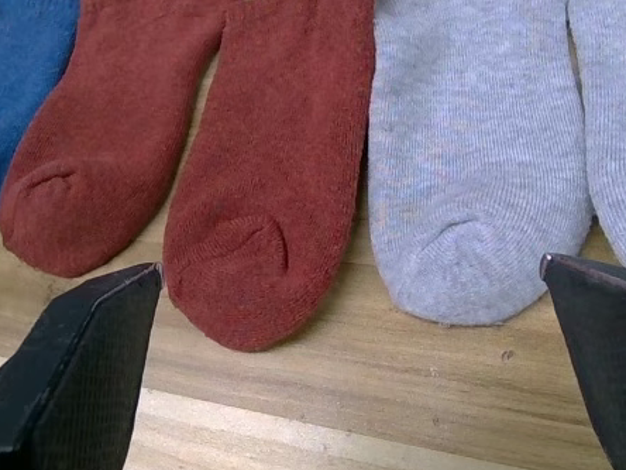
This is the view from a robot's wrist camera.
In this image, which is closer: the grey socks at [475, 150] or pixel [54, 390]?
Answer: pixel [54, 390]
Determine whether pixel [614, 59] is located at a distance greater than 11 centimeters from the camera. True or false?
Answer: True.
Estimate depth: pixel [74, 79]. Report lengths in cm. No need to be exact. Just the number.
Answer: 27
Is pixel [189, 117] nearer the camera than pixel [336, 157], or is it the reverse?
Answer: pixel [336, 157]
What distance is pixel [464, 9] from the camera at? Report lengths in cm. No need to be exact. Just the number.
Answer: 22
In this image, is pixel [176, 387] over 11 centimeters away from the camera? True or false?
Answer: True.
